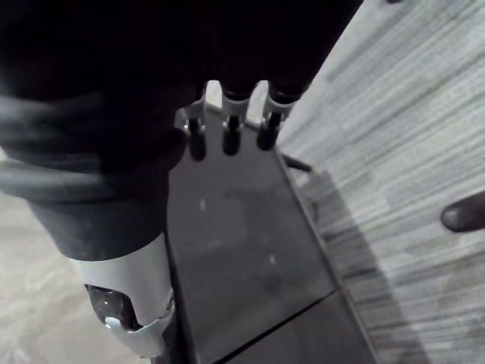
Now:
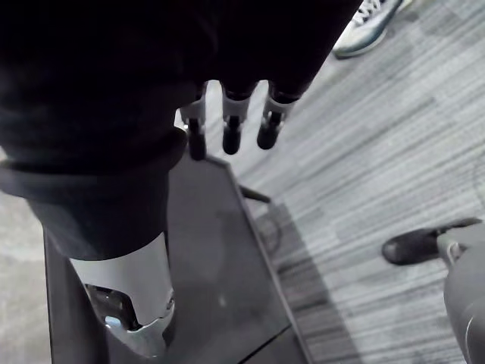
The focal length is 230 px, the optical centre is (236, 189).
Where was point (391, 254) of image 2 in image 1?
[452, 220]
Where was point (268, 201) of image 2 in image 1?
[309, 169]
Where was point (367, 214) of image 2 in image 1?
[423, 177]
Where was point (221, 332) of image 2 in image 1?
[270, 288]
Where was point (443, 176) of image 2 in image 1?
out of view
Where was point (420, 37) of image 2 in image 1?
out of view
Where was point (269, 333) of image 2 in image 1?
[316, 293]
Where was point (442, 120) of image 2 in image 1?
out of view
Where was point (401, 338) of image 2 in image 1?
[457, 306]
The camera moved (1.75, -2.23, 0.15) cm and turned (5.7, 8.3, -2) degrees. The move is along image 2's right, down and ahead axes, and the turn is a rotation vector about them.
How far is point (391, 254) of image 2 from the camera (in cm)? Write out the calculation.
Same point in image 1: (452, 220)
Lens distortion: small
Corrected for the turn = (452, 220) rotated by (-5.7, -8.3, 2) degrees = (398, 245)
Shift in y = 245 - 254 = -9 px, too small to triangulate
Depth: about 53.7 cm
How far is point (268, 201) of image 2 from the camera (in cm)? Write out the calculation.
Same point in image 1: (309, 169)
Lens distortion: small
Corrected for the turn = (309, 169) rotated by (-5.7, -8.3, 2) degrees = (274, 194)
Shift in y = 194 - 201 = -7 px, too small to triangulate
Depth: about 75.4 cm
